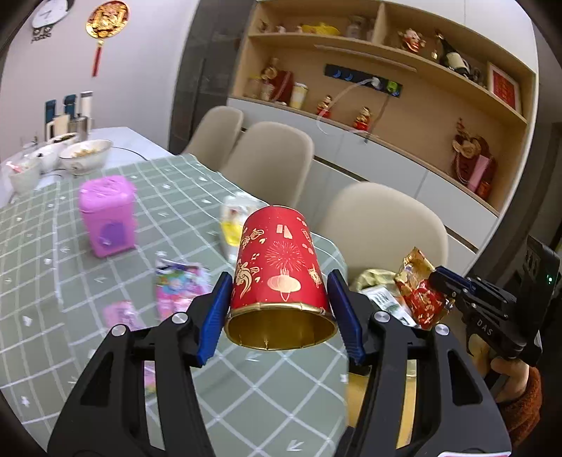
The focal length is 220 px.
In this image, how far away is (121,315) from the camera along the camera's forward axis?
180 mm

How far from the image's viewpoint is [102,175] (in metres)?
0.402

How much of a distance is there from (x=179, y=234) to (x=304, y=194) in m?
0.886

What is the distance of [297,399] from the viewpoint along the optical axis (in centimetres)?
16.4

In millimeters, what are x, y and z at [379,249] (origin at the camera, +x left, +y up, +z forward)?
(-238, -61, 472)

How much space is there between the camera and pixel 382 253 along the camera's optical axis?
1.554 feet

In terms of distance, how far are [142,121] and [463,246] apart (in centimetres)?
251.6

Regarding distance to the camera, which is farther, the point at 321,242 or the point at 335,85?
the point at 335,85

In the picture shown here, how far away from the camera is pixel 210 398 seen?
5.68 inches

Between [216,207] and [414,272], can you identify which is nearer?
[414,272]

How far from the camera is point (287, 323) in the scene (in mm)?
123

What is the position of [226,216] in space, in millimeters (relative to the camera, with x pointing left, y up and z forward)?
(81, 12, 328)

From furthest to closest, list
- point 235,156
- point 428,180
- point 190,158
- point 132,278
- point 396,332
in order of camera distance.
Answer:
1. point 235,156
2. point 428,180
3. point 190,158
4. point 132,278
5. point 396,332

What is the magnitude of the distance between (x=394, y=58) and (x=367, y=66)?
0.253 meters

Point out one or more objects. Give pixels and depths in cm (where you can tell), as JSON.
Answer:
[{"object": "worktop", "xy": [42, 246]}, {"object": "glossy paper cup", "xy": [279, 267], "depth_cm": 10.3}]

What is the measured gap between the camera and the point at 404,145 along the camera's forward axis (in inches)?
39.06

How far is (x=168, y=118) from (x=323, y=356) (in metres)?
2.254

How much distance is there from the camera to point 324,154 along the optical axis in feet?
3.306
